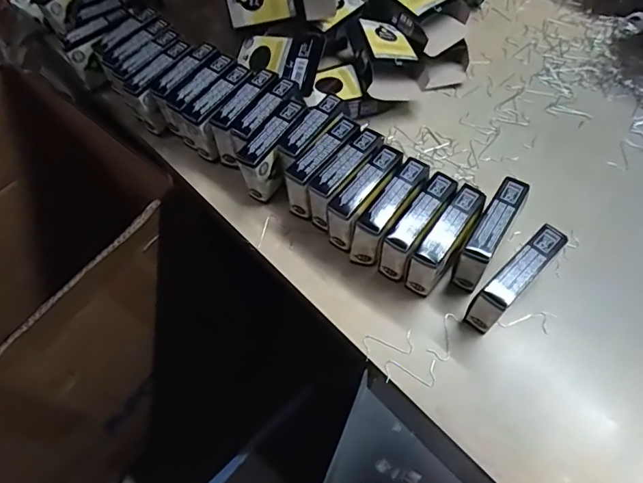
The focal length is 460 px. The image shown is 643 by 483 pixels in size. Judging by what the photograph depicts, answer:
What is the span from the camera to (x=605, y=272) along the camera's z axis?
1.180ft

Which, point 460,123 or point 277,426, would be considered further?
point 277,426

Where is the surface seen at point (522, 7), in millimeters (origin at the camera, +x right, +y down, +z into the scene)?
(222, -259, 508)

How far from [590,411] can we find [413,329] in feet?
0.420

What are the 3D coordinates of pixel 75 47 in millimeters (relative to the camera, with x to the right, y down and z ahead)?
(-231, -182, 431)

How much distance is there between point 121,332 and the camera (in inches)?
20.63

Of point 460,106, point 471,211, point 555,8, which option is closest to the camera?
point 471,211

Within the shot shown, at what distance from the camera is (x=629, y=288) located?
1.155 ft

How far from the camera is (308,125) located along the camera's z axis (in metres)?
0.369

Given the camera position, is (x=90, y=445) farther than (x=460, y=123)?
Yes

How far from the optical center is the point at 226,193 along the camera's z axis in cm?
41.1

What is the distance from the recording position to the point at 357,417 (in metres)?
0.347

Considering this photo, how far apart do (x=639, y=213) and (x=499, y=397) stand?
7.99 inches

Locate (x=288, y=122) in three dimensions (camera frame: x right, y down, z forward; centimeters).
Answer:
(-2.7, -9.6, 37.2)

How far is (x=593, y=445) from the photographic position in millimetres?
304

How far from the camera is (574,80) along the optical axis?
1.491ft

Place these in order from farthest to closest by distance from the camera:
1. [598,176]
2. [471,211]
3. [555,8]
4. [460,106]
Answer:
[555,8] > [460,106] > [598,176] > [471,211]

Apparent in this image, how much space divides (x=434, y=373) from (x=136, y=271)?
327 millimetres

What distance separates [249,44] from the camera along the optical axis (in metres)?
0.443

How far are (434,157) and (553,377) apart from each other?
0.674ft

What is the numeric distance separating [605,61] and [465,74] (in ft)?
0.475

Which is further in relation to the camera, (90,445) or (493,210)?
(90,445)

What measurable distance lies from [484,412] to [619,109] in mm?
317
